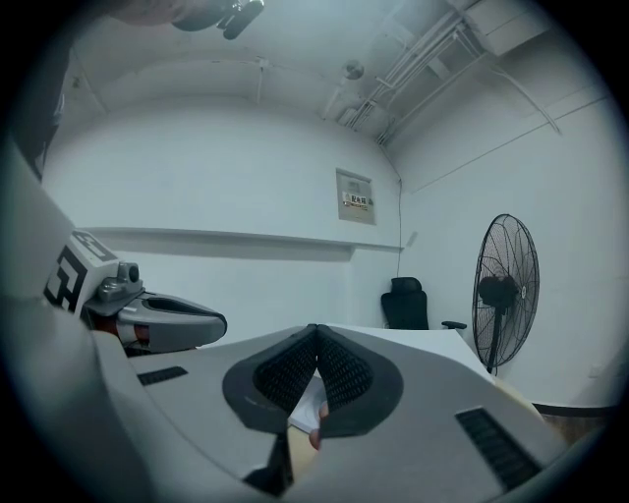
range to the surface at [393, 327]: 47.1 inches
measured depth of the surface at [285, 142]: 45.7 inches
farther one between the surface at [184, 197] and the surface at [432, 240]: the surface at [432, 240]
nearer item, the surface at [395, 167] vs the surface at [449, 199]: the surface at [449, 199]
